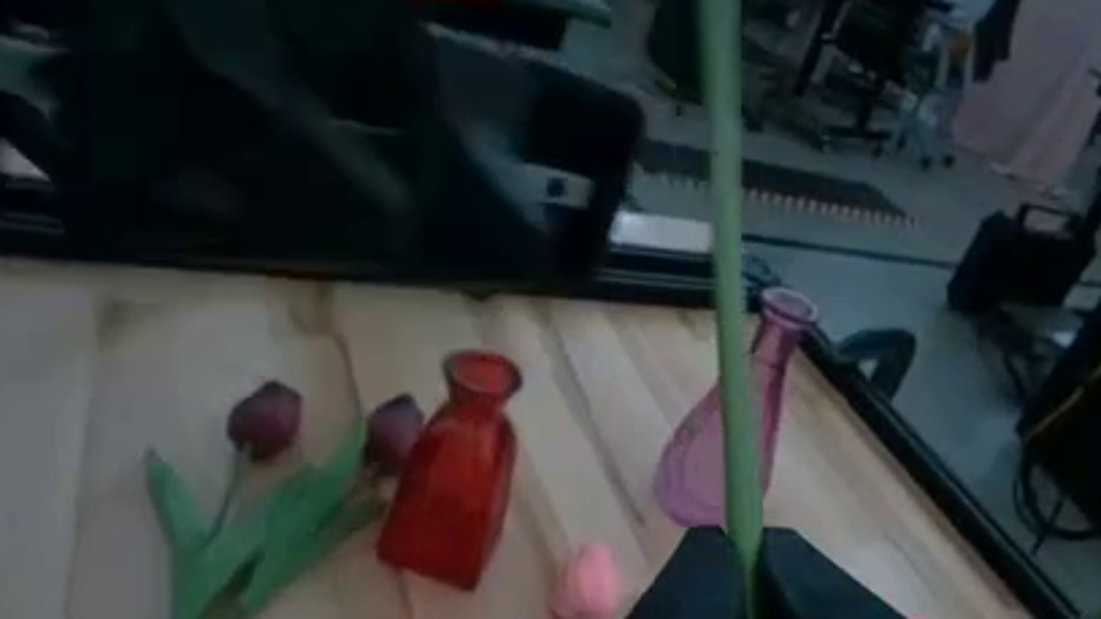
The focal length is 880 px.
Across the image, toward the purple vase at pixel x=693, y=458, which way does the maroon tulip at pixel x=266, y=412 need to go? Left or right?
right

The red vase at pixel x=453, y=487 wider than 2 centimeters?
yes

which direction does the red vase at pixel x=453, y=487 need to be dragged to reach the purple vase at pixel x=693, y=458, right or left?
right

